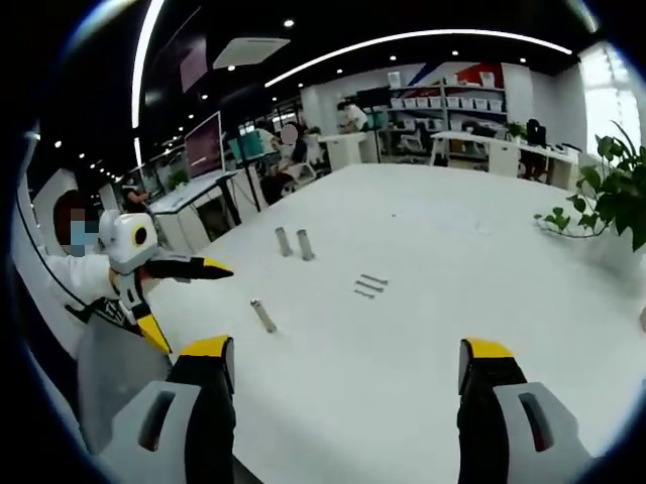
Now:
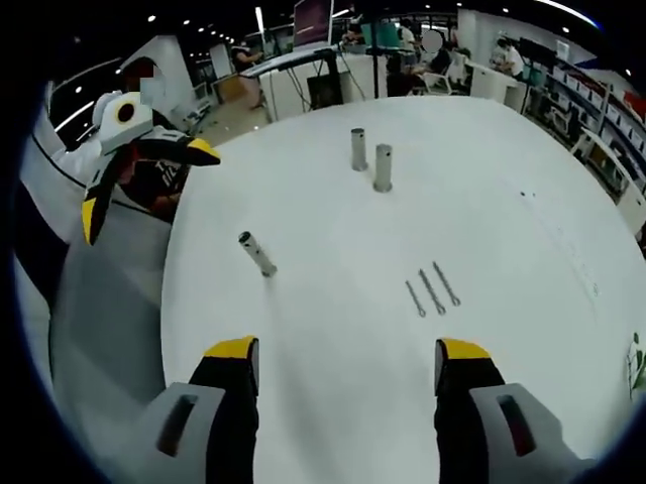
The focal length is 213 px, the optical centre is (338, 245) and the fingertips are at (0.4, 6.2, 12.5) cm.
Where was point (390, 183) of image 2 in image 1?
[312, 253]
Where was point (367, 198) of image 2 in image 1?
[303, 267]
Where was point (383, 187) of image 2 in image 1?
[309, 256]
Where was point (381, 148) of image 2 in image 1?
[300, 232]
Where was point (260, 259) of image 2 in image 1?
[265, 318]
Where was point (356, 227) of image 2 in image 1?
[307, 282]
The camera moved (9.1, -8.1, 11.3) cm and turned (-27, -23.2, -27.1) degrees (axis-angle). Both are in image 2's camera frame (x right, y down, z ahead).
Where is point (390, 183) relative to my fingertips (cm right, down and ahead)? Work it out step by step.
Match in image 1: (312, 253)
Lens distortion: small
Corrected for the turn = (312, 253) rotated by (27, 23.2, 27.1) degrees = (426, 155)
Parallax in x = 426 - 390 = 36 px
Pixels from centre = 426 - 338 = 88 px
Depth = (focal length · move right - pixels from centre · move ahead) / parallax = (213 · 9.1 - 88 · 11.3) / 36 = (1938.3 - 994.4) / 36 = 943.9 / 36 = 26.2 cm
Right of the camera ≈ 6.7 cm
Down from the camera ≈ -8.1 cm
Offset = (right, down, depth) - fingertips = (6.7, -8.1, 26.2) - (0.4, 6.2, 12.5) = (6.3, -14.3, 13.7) cm
Is that point where the fingertips would close? no
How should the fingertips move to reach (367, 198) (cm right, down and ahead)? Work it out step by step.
Match in image 1: (303, 267)
Lens distortion: small
Corrected for the turn = (303, 267) rotated by (27, 23.2, 27.1) degrees = (409, 166)
Parallax in x = 409 - 367 = 42 px
Pixels from centre = 409 - 338 = 71 px
Depth = (focal length · move right - pixels from centre · move ahead) / parallax = (213 · 9.1 - 71 · 11.3) / 42 = (1938.3 - 802.3) / 42 = 1136 / 42 = 27.0 cm
Right of the camera ≈ 3.8 cm
Down from the camera ≈ -6.2 cm
Offset = (right, down, depth) - fingertips = (3.8, -6.2, 27.0) - (0.4, 6.2, 12.5) = (3.4, -12.4, 14.5) cm
Is that point where the fingertips would close? no
